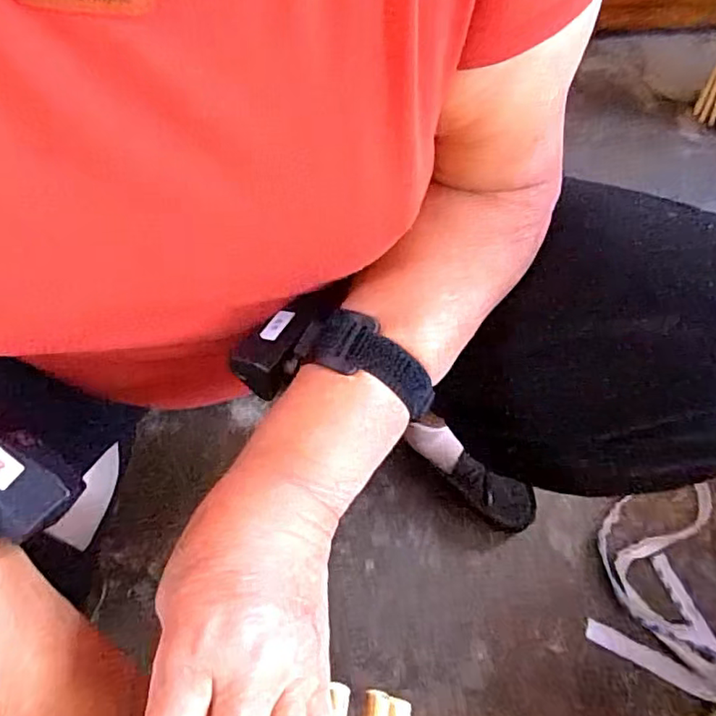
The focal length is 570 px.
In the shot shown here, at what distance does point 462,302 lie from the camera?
12.33 inches

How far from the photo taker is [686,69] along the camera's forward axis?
1.13 metres

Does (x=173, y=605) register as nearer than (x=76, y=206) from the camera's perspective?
No

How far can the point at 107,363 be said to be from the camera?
0.38m

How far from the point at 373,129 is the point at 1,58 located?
0.13 m

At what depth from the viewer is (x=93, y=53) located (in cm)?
17.0

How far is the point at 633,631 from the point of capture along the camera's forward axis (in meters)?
0.64

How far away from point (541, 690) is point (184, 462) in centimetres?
42.8

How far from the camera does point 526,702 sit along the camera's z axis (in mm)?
605

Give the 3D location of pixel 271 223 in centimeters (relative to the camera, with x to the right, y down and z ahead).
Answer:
(-3.9, -6.2, 24.4)

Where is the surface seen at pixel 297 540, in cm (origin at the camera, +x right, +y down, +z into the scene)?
(-2.8, 7.8, 27.1)

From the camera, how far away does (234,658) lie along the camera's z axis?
22.6cm

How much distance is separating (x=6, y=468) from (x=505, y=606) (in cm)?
53.0

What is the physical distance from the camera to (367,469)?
0.30 m

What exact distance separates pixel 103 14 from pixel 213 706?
0.24m

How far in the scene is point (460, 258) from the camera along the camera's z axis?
30.6cm

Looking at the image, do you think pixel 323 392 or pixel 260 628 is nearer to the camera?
pixel 260 628

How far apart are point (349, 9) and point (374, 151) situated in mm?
57

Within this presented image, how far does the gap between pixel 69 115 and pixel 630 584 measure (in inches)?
26.92

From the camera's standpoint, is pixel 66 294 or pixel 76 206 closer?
pixel 76 206

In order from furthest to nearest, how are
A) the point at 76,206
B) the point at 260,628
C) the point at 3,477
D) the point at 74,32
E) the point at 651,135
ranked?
the point at 651,135
the point at 3,477
the point at 260,628
the point at 76,206
the point at 74,32

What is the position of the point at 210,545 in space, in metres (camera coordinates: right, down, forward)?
(-0.063, 0.075, 0.250)

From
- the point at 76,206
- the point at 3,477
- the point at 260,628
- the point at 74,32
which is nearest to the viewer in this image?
the point at 74,32
